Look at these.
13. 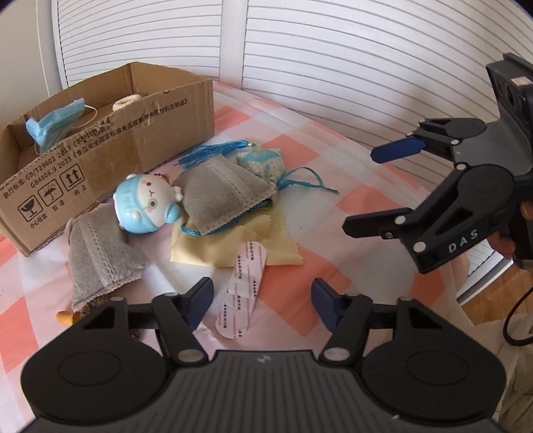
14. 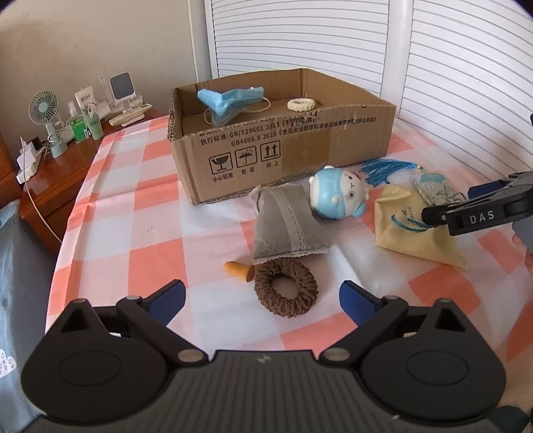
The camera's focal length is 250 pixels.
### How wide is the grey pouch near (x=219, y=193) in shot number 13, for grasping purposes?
Roughly 6.1cm.

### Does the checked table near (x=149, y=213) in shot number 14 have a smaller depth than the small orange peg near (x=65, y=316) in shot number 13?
No.

